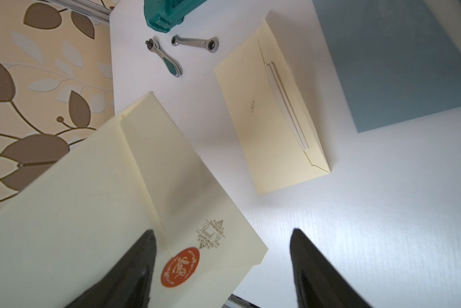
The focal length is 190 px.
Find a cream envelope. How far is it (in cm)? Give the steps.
Location: (264, 102)
Edge pixels: (244, 42), (294, 183)
Size in pixels = sqrt((294 - 244)**2 + (183 - 42)**2) = 150 px
Real size ~ 21.7 cm
Distance = focal length * real size / size in pixels = 190 * 21.7 / 150 = 27.5 cm
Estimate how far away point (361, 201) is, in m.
0.217
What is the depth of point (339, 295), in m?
0.057
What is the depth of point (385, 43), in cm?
20.3
